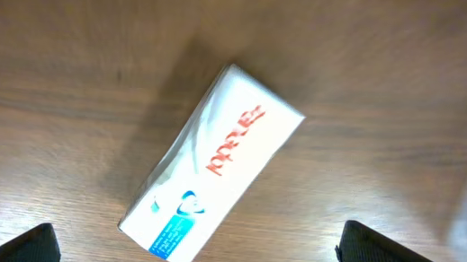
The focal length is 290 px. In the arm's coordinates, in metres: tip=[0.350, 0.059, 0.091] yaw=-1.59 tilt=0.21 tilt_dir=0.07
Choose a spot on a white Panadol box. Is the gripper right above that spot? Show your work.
White Panadol box: pixel (243, 121)
Spot straight below the gripper: (202, 163)
Error right in the image ~ 0.022 m
Error up in the image ~ 0.024 m
Image right, in the arm's axes = (cos(yaw), sin(yaw)) = (cos(-1.59), sin(-1.59)) = (-0.019, -1.000)
Image up, in the arm's axes = (-sin(yaw), cos(yaw)) = (1.000, -0.019)
Move = error right * image right + error up * image up = 0.022 * (-0.019, -1.000) + 0.024 * (1.000, -0.019) = (0.024, -0.022) m
Target = tip + move = (0.350, 0.059) + (0.024, -0.022) = (0.374, 0.037) m
Distance to move = sqrt(0.024**2 + (-0.022)**2) = 0.033 m
Lined up (within 0.02 m)? 0.033 >= 0.02, so no
